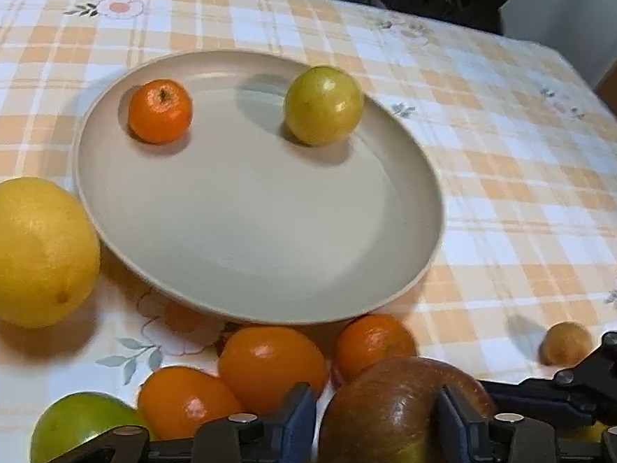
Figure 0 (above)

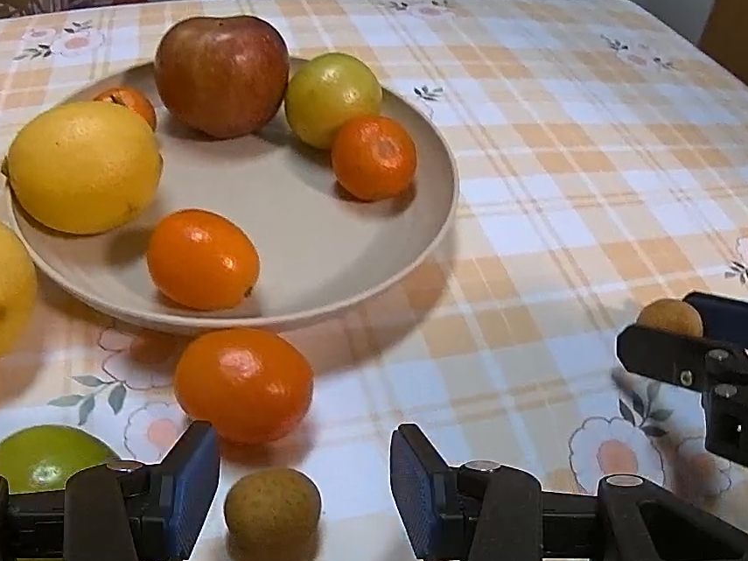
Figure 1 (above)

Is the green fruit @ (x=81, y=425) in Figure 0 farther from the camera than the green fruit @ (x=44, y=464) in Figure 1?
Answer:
no
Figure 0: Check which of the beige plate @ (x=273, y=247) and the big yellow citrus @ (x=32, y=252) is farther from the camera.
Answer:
the beige plate
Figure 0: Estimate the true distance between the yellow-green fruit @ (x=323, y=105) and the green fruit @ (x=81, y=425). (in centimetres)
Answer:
20.9 cm
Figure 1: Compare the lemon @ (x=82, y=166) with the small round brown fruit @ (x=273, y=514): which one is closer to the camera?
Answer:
the small round brown fruit
